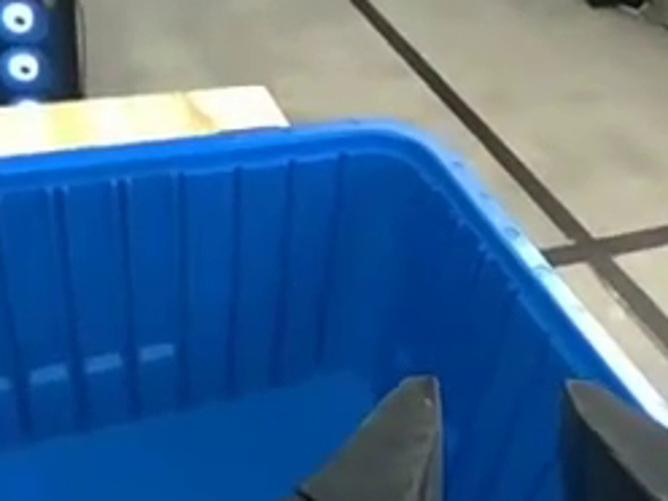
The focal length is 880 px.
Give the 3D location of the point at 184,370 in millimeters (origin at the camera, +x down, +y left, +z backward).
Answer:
(77, 94, -581)

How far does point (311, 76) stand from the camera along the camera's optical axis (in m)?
2.803

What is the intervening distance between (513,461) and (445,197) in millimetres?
152

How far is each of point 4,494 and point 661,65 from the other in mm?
3102

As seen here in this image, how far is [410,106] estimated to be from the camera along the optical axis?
8.915 ft

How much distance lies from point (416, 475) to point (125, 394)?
0.520 metres

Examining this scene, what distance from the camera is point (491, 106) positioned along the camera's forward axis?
2.773 meters

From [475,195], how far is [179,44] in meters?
2.515

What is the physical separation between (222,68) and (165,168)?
2354mm

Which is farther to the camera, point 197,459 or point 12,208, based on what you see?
point 197,459

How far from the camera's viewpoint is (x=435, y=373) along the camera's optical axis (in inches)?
21.30

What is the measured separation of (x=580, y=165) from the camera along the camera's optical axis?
8.390ft

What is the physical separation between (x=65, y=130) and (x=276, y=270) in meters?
0.377

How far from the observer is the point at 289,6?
3.182 m

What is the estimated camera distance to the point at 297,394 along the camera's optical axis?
24.29 inches

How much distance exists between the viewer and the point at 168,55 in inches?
110.71

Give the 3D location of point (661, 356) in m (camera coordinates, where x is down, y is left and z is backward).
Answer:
(0.245, -0.756, -1.956)

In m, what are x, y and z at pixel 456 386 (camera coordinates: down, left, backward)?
(0.080, -0.073, -0.516)

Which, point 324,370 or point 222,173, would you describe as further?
point 324,370

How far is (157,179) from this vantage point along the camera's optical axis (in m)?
0.489

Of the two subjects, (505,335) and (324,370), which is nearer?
(505,335)
